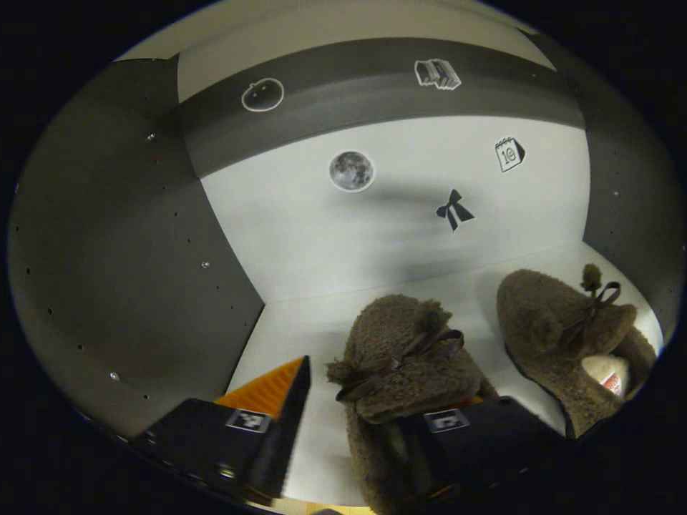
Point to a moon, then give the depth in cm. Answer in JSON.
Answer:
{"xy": [351, 171], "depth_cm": 21.0}

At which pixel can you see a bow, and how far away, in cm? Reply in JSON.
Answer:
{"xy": [454, 211], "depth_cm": 23.1}

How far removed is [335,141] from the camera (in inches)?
7.59

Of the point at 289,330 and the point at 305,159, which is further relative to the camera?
the point at 289,330

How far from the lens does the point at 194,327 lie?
0.601ft

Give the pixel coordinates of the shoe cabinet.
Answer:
(129, 235)

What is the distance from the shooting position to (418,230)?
24.7cm

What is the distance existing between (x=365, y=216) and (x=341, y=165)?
0.066 meters

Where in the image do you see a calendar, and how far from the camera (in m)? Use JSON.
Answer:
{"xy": [509, 154], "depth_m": 0.184}

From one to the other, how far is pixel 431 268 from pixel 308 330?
177 mm

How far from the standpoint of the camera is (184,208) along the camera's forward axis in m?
0.198

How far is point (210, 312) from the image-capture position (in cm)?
21.2

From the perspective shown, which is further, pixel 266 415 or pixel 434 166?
pixel 434 166

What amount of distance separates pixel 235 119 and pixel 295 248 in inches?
7.14

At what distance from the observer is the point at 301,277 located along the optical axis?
0.288 meters

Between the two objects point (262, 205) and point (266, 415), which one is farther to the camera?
point (262, 205)

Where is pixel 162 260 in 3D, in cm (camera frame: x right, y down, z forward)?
(-16.8, 0.3, 16.3)

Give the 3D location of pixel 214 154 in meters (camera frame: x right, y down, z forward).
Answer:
(-0.141, -0.125, 0.195)

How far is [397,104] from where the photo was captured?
0.167 metres

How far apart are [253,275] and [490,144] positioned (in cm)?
34.1

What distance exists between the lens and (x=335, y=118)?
0.179m
